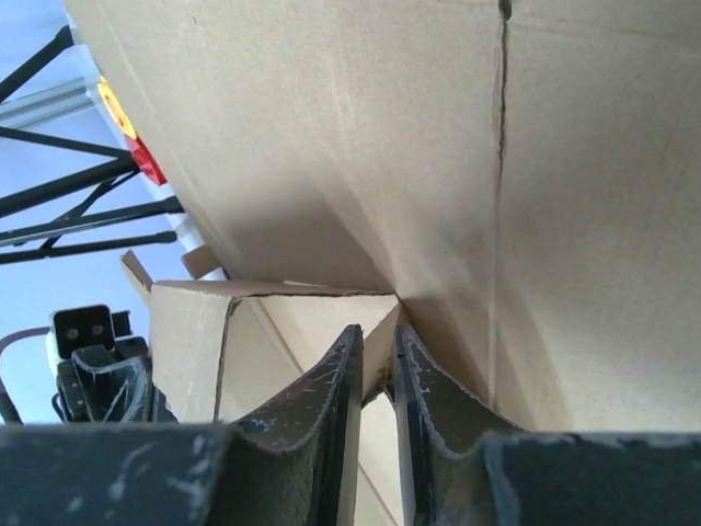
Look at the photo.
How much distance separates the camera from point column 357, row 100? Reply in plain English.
The camera sees point column 357, row 100 at a depth of 13.9 cm.
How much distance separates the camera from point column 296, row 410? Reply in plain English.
The camera sees point column 296, row 410 at a depth of 8.1 cm.
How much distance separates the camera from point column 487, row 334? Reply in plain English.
The camera sees point column 487, row 334 at a depth of 15.2 cm.
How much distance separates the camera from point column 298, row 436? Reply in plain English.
The camera sees point column 298, row 436 at a depth of 6.7 cm.
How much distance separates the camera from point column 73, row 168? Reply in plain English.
The camera sees point column 73, row 168 at a depth of 70.0 cm.
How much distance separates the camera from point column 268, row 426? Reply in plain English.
The camera sees point column 268, row 426 at a depth of 7.2 cm.
